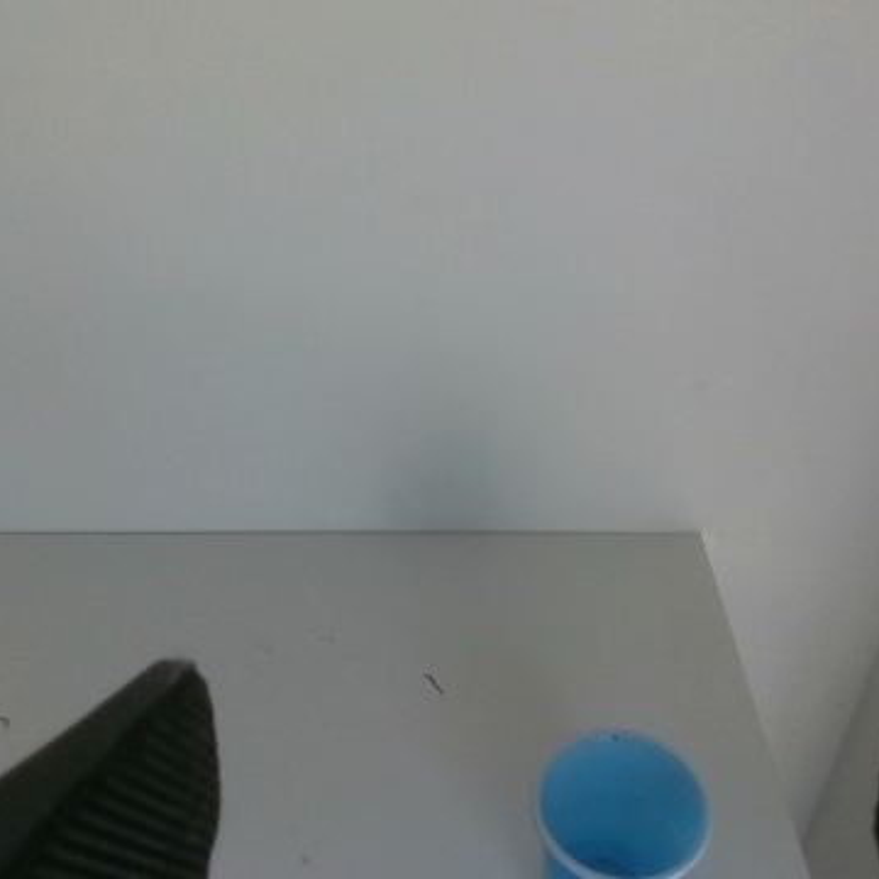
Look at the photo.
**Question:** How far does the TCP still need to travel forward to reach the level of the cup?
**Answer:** Roughly 0.292m.

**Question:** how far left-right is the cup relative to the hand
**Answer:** About 0.047m to the right, I think.

